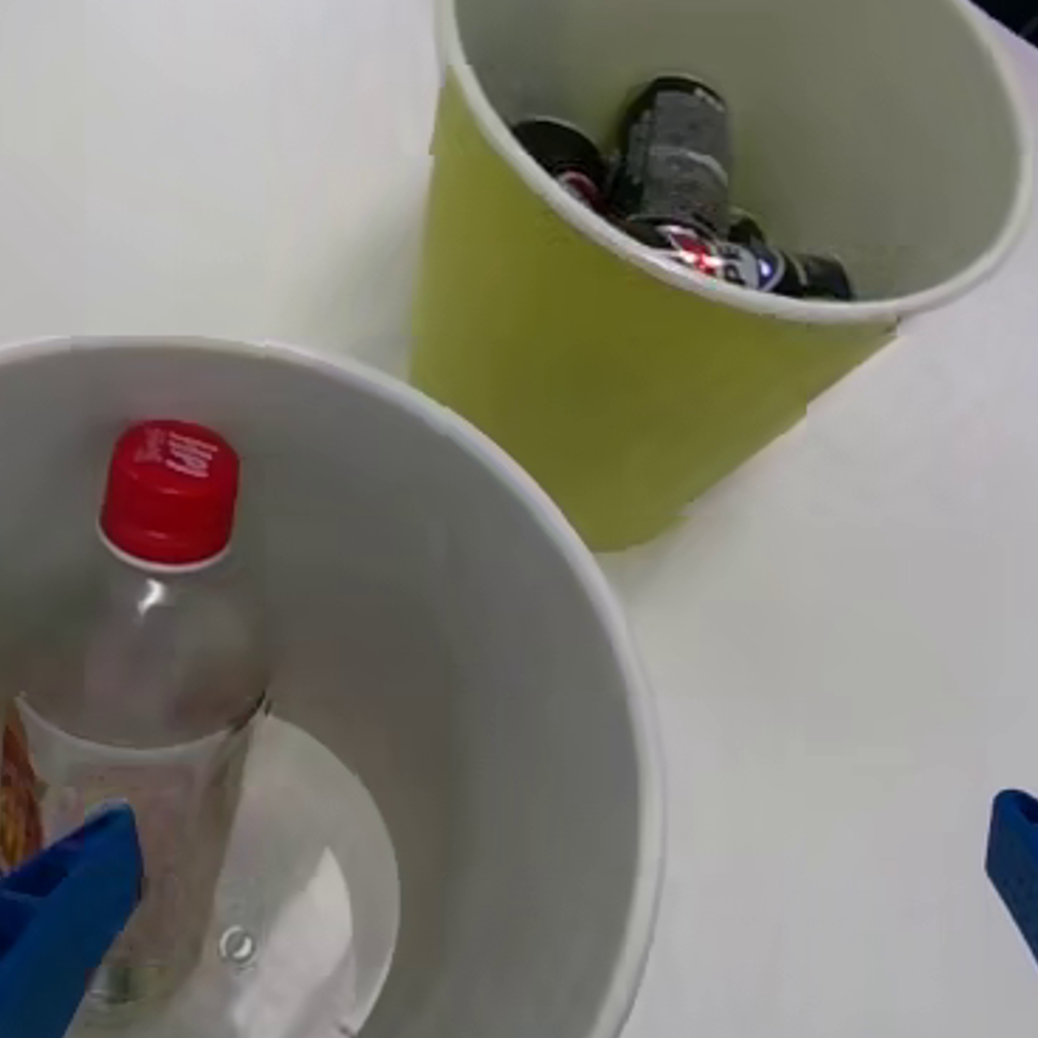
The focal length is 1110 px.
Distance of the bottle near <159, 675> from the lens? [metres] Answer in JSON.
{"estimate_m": 0.263}
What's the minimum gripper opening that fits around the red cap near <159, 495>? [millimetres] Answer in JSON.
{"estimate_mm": 28}
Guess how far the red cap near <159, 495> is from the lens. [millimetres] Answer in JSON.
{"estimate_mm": 253}
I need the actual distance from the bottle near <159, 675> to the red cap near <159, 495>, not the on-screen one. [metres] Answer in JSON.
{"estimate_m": 0.044}
